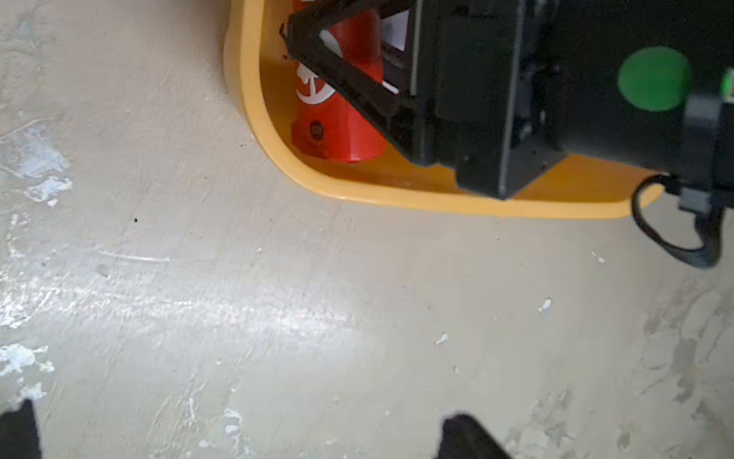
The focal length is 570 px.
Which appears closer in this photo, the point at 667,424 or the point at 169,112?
the point at 169,112

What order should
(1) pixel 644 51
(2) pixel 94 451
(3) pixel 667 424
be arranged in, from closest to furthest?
(1) pixel 644 51 → (2) pixel 94 451 → (3) pixel 667 424

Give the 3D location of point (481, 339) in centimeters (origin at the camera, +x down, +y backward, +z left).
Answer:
(5.9, -38.1, -6.3)

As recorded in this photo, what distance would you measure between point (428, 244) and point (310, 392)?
101mm

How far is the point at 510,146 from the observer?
0.560ft

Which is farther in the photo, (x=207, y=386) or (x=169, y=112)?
(x=207, y=386)

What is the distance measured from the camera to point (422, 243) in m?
0.342

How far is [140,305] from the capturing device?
26.6cm

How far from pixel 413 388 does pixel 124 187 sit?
8.01 inches

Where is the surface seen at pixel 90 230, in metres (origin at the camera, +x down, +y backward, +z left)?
(0.002, -0.245, 0.127)

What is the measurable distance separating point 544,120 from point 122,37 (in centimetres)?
17.5

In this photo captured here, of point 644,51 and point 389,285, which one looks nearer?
point 644,51

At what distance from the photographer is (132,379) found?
27.3 cm

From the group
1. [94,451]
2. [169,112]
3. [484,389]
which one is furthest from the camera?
[484,389]

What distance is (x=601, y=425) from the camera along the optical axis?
454 millimetres

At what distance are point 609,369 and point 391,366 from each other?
6.82 inches

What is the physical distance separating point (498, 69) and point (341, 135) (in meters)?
0.090

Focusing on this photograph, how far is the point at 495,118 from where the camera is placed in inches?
6.62

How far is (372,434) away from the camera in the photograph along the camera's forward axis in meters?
0.356

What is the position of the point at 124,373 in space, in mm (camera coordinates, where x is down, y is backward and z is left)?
(65, -271, 118)

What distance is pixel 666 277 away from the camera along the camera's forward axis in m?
0.454

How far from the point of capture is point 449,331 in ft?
1.204

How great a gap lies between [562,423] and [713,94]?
1.052 ft
